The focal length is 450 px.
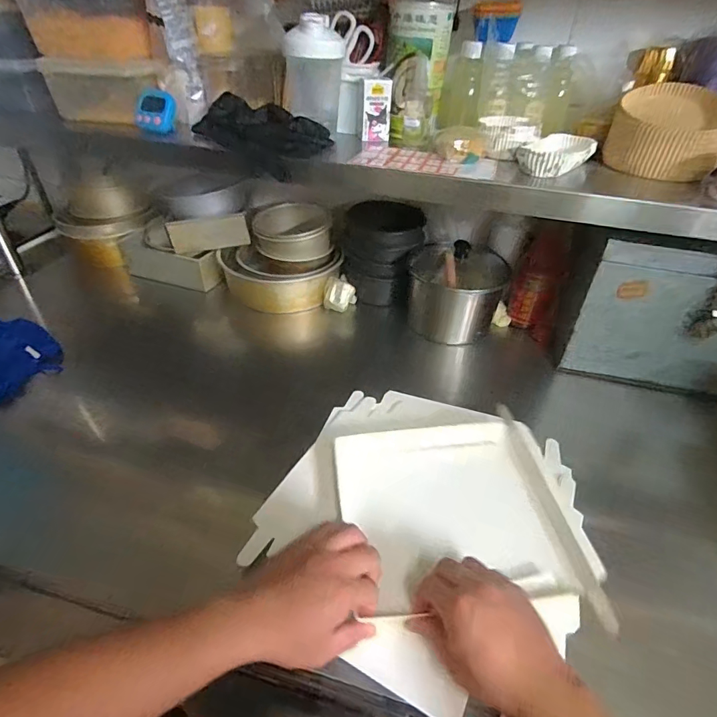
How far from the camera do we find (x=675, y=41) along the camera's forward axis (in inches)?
25.46

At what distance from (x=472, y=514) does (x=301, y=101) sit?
666 mm

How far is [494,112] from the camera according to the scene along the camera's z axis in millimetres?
718

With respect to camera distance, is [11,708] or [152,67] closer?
[11,708]

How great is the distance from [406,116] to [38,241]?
0.959 m

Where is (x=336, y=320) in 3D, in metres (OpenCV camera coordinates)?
(-0.047, -0.081, 0.960)

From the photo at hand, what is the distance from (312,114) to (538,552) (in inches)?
27.95

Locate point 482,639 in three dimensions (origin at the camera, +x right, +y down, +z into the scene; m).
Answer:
(0.102, 0.230, 0.365)

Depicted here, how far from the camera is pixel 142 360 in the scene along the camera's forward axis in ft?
4.181

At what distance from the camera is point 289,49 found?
0.669m

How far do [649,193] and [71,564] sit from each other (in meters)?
1.643

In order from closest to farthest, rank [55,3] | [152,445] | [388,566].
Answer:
[388,566]
[55,3]
[152,445]

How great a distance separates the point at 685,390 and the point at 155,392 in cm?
131.4

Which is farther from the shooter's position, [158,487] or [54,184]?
[158,487]

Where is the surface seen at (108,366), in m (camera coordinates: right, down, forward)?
(-0.694, 0.021, 1.250)

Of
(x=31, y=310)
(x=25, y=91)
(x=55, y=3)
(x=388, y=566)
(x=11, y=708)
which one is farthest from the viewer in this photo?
(x=31, y=310)

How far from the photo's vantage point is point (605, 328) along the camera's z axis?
717 millimetres

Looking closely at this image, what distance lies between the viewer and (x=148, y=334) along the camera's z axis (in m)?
1.213

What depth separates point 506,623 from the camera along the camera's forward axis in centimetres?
37.1

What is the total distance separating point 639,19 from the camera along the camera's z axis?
668 mm

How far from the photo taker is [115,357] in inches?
48.56

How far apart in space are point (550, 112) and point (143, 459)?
55.08 inches

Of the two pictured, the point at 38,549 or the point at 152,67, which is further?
the point at 38,549
